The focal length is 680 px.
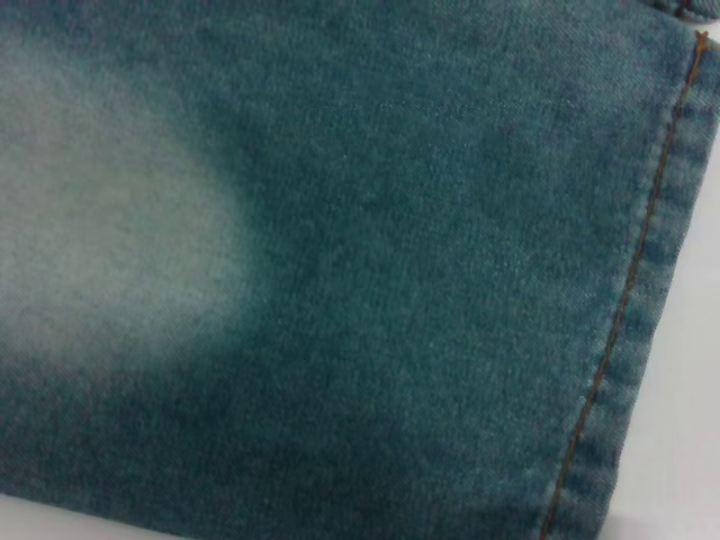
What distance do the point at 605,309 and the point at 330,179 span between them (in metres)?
0.09

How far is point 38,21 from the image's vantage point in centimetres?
22.2

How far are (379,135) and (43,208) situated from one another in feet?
0.35

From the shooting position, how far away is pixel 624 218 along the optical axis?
21.4 centimetres

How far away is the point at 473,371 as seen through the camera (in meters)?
0.20

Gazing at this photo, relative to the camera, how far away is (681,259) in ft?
0.70

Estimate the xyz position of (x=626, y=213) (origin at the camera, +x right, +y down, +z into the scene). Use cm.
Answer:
(8.1, -1.8, 21.4)

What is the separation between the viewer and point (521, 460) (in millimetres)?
199

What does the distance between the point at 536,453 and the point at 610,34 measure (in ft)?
0.44

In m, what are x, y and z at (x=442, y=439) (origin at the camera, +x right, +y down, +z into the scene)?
(0.022, 0.049, 0.200)

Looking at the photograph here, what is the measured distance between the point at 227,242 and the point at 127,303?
3.5 cm

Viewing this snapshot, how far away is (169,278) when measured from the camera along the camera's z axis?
0.681ft

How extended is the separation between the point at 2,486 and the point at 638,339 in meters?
0.19

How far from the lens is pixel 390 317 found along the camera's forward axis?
0.678 ft

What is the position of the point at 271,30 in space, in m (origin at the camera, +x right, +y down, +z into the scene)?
(-0.031, -0.078, 0.223)

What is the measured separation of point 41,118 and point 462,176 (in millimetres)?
134

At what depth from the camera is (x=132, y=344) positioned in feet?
0.67

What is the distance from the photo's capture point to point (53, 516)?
0.19 m
